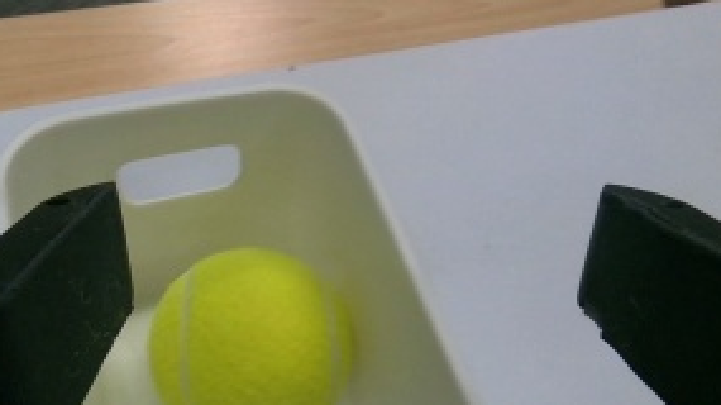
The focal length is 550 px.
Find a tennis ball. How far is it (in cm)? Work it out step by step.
Pixel: (249, 330)
Edge pixels: (150, 350), (350, 350)
Size in the image = 350 - 150 = 200 px
Actual size ≈ 6.8 cm
Depth = focal length × actual size / size in the image = 550 × 6.8 / 200 = 18.7 cm
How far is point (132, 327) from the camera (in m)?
0.222
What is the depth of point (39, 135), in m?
0.152
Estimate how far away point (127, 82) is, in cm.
31.5
